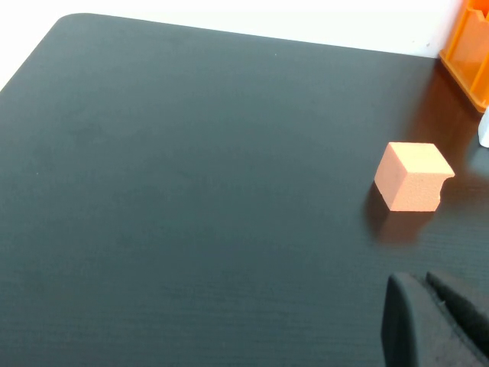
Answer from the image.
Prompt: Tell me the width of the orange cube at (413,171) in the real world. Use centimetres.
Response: 5.2

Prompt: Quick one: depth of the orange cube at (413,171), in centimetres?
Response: 31.8

